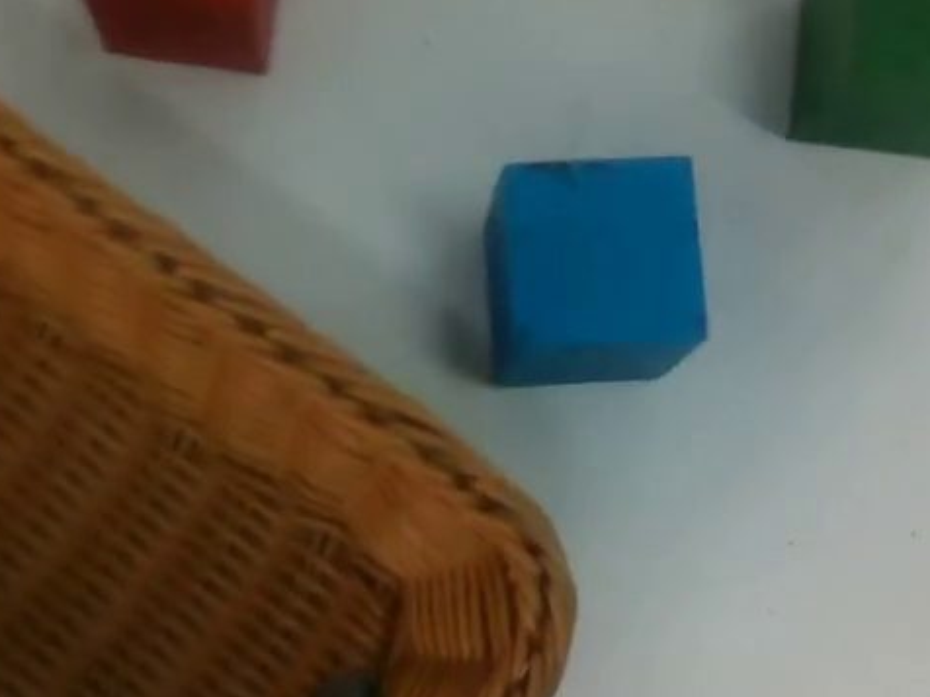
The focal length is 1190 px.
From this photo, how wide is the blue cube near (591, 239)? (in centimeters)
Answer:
5.7
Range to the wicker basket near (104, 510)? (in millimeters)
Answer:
326
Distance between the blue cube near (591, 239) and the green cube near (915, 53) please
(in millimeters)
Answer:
100
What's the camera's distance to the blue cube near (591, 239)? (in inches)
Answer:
11.9
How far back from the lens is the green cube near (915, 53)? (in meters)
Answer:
0.316
